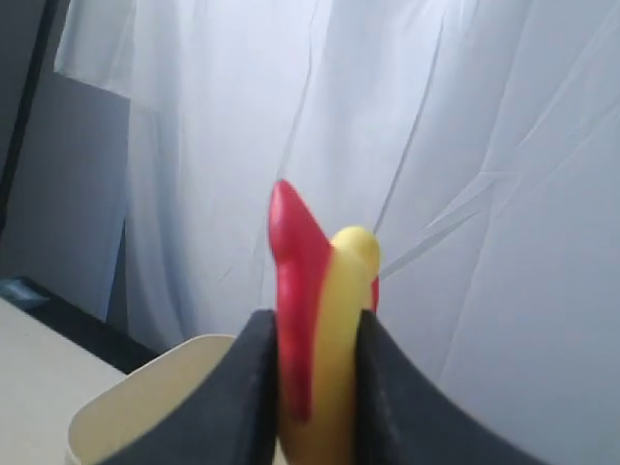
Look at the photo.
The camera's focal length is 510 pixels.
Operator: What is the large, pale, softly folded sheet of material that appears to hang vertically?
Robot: It appears to be a white curtain or a similar hanging sheet of fabric.
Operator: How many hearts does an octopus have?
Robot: An octopus has three hearts.
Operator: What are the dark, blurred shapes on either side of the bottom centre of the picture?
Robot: The gripper's fingers
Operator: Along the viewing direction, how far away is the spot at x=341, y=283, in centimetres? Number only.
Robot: 10.5
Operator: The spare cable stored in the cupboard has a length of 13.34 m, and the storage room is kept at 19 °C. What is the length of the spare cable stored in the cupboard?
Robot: The spare cable has a length of 13.34 m.
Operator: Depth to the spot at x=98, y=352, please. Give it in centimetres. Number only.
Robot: 103.9
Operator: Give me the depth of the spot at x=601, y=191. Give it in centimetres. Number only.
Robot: 56.5
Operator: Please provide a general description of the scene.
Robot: A gripper with dark fingers holds a bright red and yellow object near the centre of the view. Behind it are a cream-coloured, container-like object on a pale surface and a large white hanging sheet. The lighting is cool and the foreground is somewhat blurred.
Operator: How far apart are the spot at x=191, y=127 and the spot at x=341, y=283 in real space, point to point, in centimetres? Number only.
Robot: 80.4
